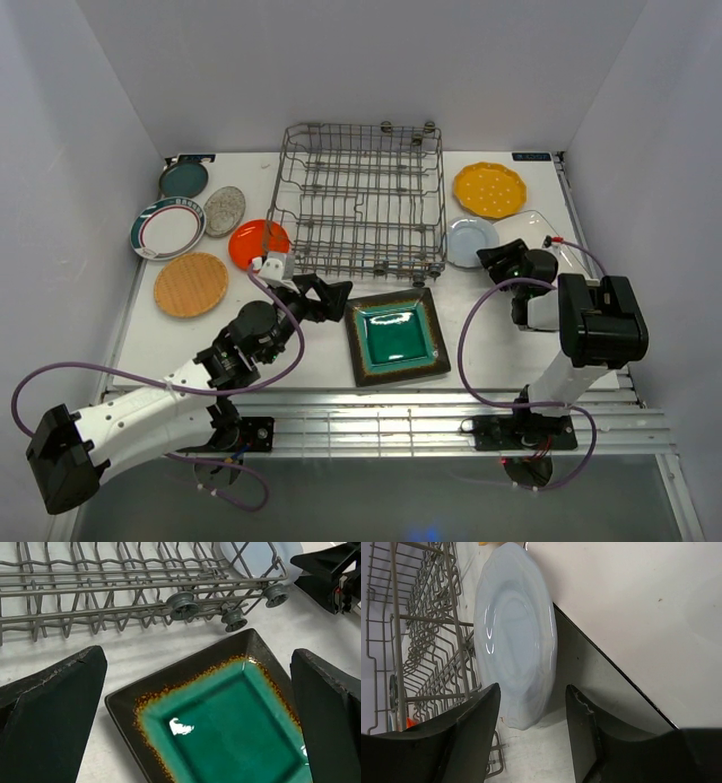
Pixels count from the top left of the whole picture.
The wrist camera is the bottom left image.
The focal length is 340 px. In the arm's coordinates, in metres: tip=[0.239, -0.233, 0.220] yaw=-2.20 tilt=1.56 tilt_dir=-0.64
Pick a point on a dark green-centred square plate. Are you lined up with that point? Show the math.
Dark green-centred square plate: at (228, 740)
Spot straight below the gripper: (98, 770)
Gap right in the picture ≈ 0.122 m
Gap up in the picture ≈ 0.039 m
Picture right, in the arm's axes = (cos(yaw), sin(yaw)) = (cos(-2.20), sin(-2.20)) = (-0.589, -0.808)
Picture up, in the arm's axes = (-sin(yaw), cos(yaw)) = (0.808, -0.589)
Move = gap right × picture right + gap up × picture up = 0.122 × (-0.589, -0.808) + 0.039 × (0.808, -0.589) = (-0.040, -0.122) m
Goal = tip + move = (0.239, -0.233) + (-0.040, -0.122) = (0.199, -0.355) m
Length of the move = √((-0.040)² + (-0.122)²) = 0.128 m
Lined up (within 0.02 m)? 0.128 ≥ 0.02, so no
